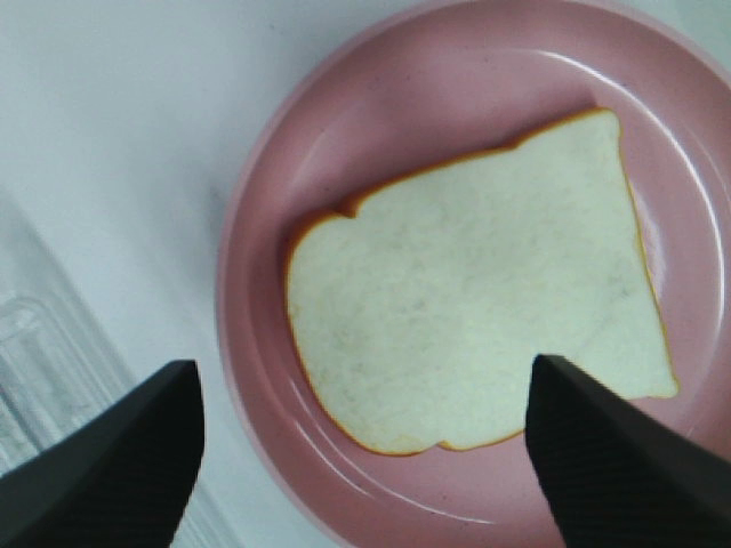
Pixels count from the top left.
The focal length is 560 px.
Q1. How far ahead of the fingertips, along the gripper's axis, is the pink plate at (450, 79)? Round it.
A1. 4 inches

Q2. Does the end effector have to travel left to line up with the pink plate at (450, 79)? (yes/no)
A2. no

